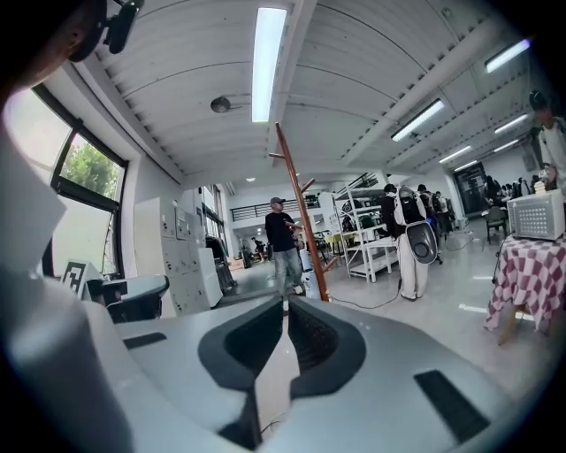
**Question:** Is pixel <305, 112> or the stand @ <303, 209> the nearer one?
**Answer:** Of pixel <305, 112> and the stand @ <303, 209>, the camera is closer to the stand @ <303, 209>.

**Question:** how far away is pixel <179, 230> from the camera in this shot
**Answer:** The photo places pixel <179, 230> at a depth of 1.49 metres.

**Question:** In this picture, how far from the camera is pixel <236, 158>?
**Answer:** The distance from the camera to pixel <236, 158> comes out to 2.42 metres.

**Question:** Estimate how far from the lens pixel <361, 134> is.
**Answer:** The depth of pixel <361, 134> is 2.19 metres.

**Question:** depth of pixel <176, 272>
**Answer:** Pixel <176, 272> has a depth from the camera of 1.26 metres.

